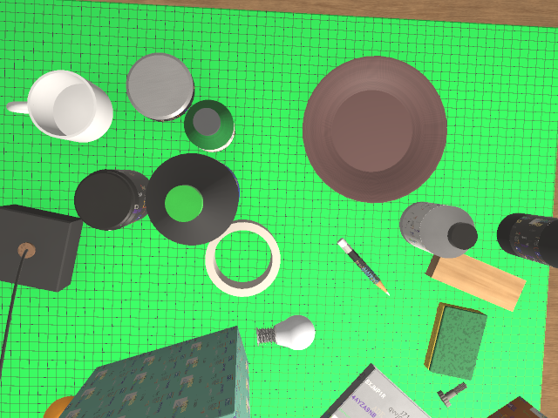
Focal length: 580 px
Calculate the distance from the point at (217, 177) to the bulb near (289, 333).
31 cm.
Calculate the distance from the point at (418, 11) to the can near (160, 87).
106 cm.
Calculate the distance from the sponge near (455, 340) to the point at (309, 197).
28 cm.
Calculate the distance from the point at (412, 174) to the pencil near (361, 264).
14 cm.
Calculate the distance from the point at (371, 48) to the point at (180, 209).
43 cm.
